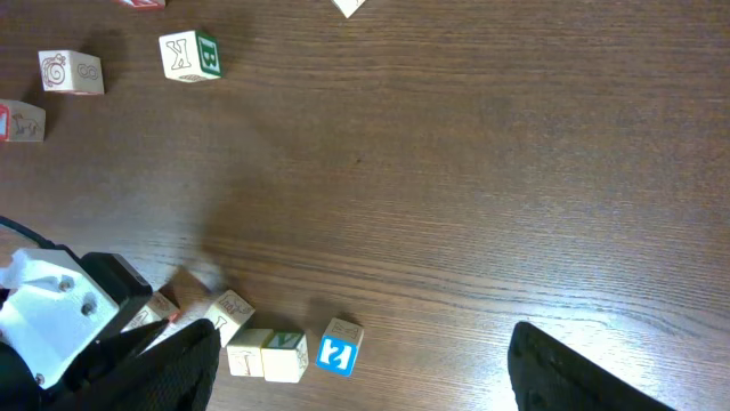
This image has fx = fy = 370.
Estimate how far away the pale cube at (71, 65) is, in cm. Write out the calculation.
True size ≈ 3.3 cm
Edges: (71, 50), (71, 93)
Size in pixels = 93 − 50 = 43 px
Depth = focal length × true size ÷ size in pixels = 370 × 3.3 ÷ 43 = 28.4 cm
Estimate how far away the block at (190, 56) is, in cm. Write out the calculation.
True size ≈ 4.2 cm
Edges: (162, 61), (218, 52)
Size in pixels = √((218 − 162)² + (61 − 52)²) = 57 px
Depth = focal length × true size ÷ size in pixels = 370 × 4.2 ÷ 57 = 27.3 cm
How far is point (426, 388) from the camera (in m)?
0.320
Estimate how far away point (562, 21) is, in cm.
25.8
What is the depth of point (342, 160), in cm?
30.1
